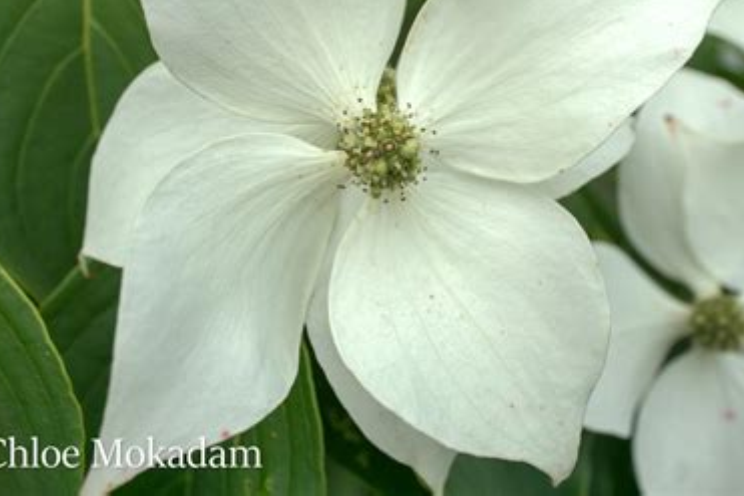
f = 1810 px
1. What is the depth value of the small green floret at x=382, y=145?
21.0 centimetres
2. Depth reading at the point at x=263, y=388?
20.1 centimetres
3. Could you estimate how far the point at x=321, y=209 is from the camera?
21.4 centimetres
